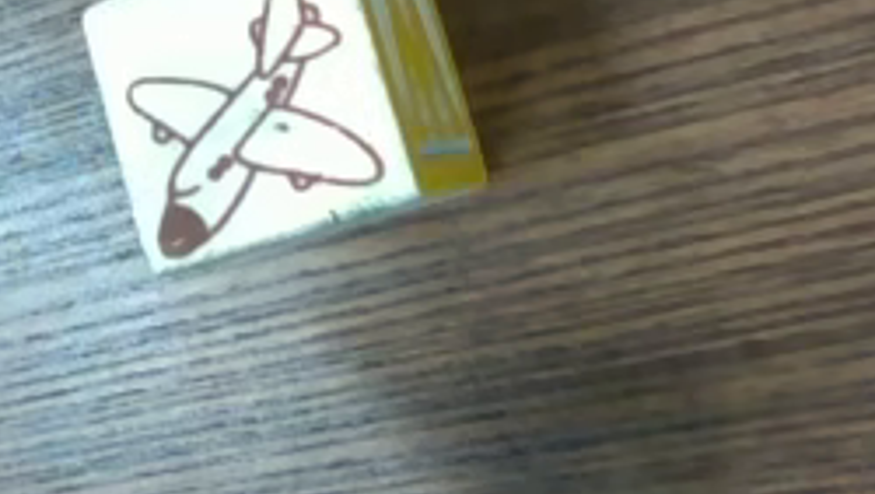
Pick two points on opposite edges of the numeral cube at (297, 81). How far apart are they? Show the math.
Real size ≈ 3.9 cm
Opposite edges: (112, 137), (444, 37)
Apparent size = sqrt((444 - 112)^2 + (137 - 37)^2) = 347 px
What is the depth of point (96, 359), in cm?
15.4
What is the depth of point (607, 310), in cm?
13.1
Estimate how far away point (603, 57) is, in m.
0.13
